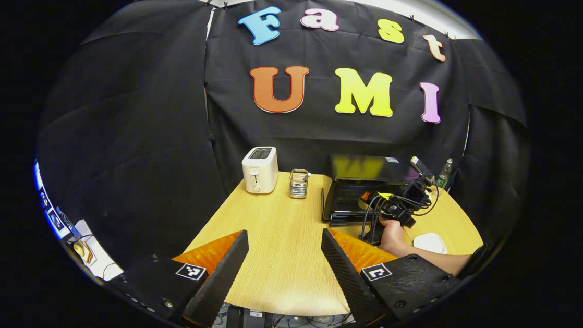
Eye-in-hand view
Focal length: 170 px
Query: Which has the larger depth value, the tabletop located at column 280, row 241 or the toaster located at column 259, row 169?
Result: the toaster
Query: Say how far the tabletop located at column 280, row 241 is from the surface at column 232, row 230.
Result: 15.9 centimetres
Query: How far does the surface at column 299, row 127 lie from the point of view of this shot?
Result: 87.9 centimetres
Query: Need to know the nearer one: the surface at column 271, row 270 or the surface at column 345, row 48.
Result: the surface at column 271, row 270
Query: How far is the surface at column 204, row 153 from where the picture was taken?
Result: 87.9 centimetres
